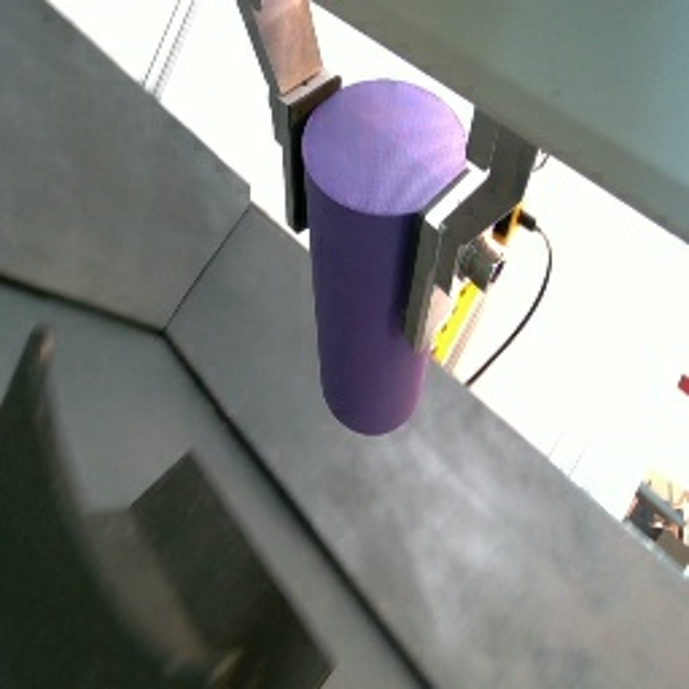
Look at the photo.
> Let me know the depth of point (262, 563).
A) 5 cm
B) 13 cm
C) 8 cm
D) 21 cm
D)
> What distance separates point (375, 351) from the camera?
A) 5 cm
B) 8 cm
C) 15 cm
D) 25 cm
C)
> Who's closer to the camera, point (453, 324) or point (316, 485)?
A) point (453, 324)
B) point (316, 485)
B)
> Say the depth of point (437, 353).
A) 51 cm
B) 7 cm
C) 27 cm
D) 14 cm
A)
> What distance separates point (437, 353) from point (375, 351)?
A) 26 cm
B) 38 cm
B)
> What is the distance between point (316, 485) and point (453, 324), measured point to point?
A) 17 cm
B) 25 cm
B)
> Find out if point (434, 445) is farther than 90 cm from the camera
A) No
B) Yes
A)
> Check: point (219, 340) nearer than 20 cm to camera?
A) No
B) Yes
A)
